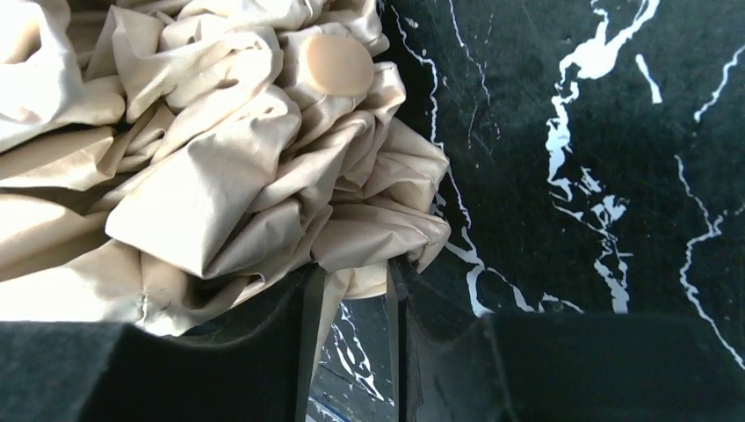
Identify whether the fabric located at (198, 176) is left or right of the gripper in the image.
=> left
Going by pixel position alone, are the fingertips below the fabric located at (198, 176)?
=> yes
